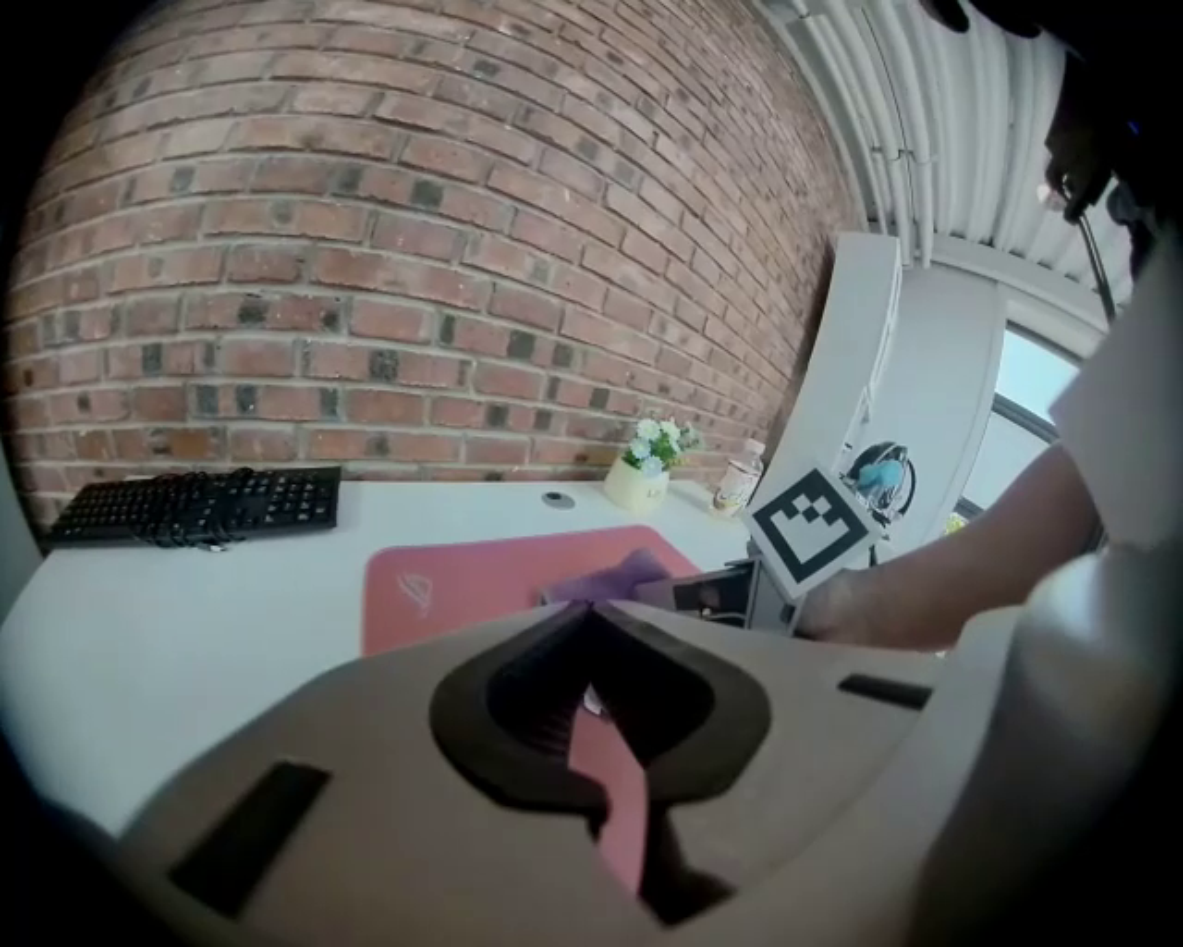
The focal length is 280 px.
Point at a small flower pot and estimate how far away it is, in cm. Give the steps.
Pixel: (634, 491)
Opposite edges: (608, 479), (662, 497)
Apparent span = √((662 - 608)² + (497 - 479)²) = 57 px
True span ≈ 10.8 cm
Distance = focal length × true span / apparent span = 280 × 10.8 / 57 = 53.1 cm
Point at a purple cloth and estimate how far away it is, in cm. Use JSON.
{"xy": [610, 583], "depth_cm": 25.3}
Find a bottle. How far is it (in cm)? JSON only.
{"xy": [745, 468], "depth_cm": 53.1}
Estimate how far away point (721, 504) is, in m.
0.567
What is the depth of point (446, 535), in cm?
30.7
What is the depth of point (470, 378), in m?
0.388
